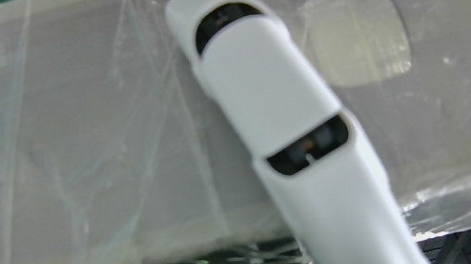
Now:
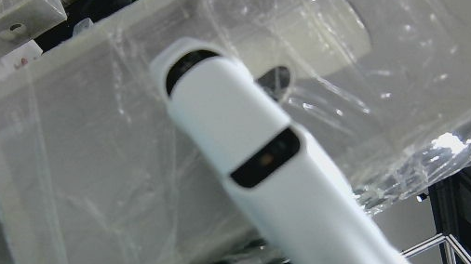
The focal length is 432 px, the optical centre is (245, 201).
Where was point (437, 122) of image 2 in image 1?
moved
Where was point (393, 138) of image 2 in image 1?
moved
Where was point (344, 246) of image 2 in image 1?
moved
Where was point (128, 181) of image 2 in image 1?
moved
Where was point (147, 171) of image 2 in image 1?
moved
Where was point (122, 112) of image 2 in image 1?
moved
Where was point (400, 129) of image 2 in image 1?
moved
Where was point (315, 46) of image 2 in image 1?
moved
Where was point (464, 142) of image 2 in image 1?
moved
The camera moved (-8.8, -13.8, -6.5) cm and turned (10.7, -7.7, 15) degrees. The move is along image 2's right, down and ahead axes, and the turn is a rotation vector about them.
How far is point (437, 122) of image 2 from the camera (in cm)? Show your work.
Match in image 1: it moved, so can't triangulate
Estimated depth ≈ 9.9 cm
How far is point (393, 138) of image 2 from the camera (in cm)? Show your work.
Match in image 1: it moved, so can't triangulate
Estimated depth ≈ 9.9 cm
